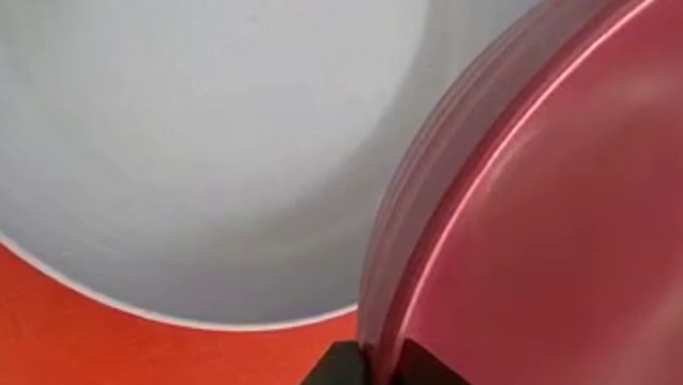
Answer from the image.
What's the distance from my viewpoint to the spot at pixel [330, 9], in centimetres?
28.4
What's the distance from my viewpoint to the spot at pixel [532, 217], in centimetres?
14.0
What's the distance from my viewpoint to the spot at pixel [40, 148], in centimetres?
22.4
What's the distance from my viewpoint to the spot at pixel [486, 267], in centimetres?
13.6
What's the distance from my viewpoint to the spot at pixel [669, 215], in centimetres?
15.6
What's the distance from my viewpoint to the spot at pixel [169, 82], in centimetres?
25.2
